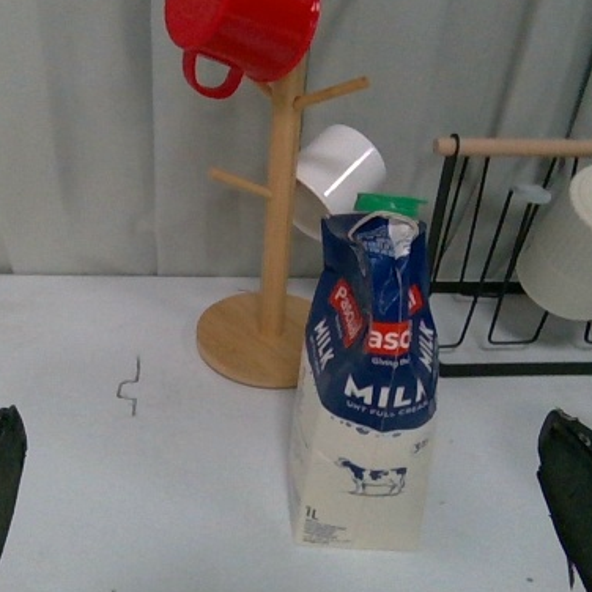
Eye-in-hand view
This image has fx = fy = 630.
Is the cup more than 0.5 inches from where the gripper's forward line would pass? (Y/N)
Y
Would moving right or moving left take the gripper away from the small white mug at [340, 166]?
left
To get the wooden mug tree onto the small white mug, is the required image direction down or up?
up
Moving 8.8 inches along the pointing direction, do the gripper's fingertips undershoot the cup? (Y/N)
Y
Locate the wooden mug tree first; is the small white mug on its left or right side in the image?
right
Is 26 inches of forward travel enough to carry the fingertips beyond the point where they line up with the wooden mug tree? (Y/N)
Y
